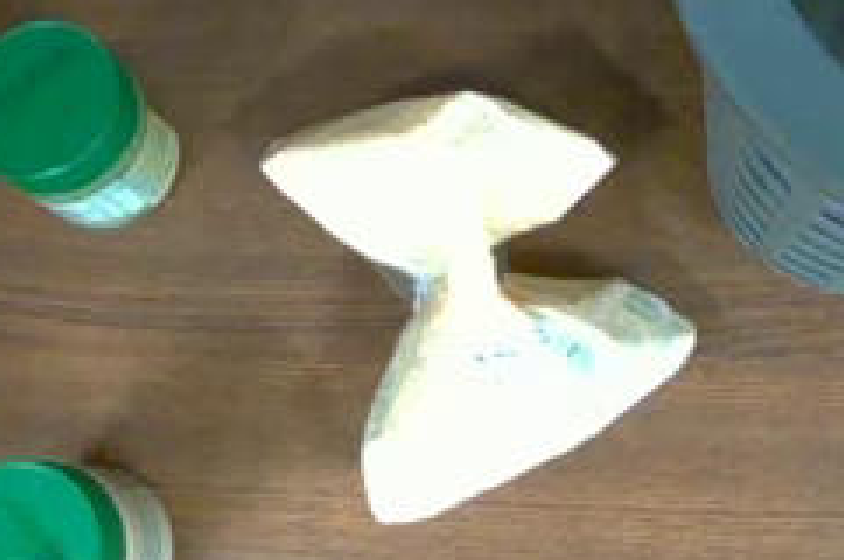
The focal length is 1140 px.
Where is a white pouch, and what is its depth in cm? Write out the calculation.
Location: (425, 176)
Edges: (426, 101), (546, 459)
Span in pixels = sqrt((546 - 426)^2 + (459 - 101)^2) = 378 px
Physical span: about 14.4 cm
Depth = focal length * physical span / span in pixels = 1140 * 14.4 / 378 = 43.4 cm
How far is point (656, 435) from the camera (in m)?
0.46
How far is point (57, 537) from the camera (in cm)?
39.8
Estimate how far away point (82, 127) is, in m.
0.44
